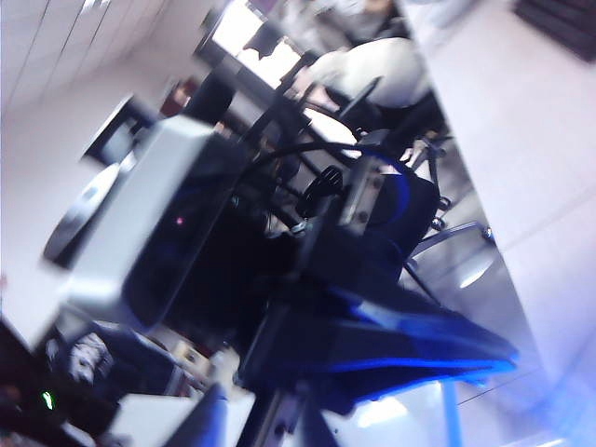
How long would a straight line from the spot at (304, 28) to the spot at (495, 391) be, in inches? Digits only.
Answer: 95.4
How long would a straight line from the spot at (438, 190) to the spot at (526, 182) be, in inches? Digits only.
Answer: 37.6
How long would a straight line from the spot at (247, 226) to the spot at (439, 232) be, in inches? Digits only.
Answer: 69.1
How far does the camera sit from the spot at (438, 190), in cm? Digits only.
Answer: 143.8
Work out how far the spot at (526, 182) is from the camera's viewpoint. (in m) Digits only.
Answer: 0.503
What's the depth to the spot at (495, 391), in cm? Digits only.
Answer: 121.6
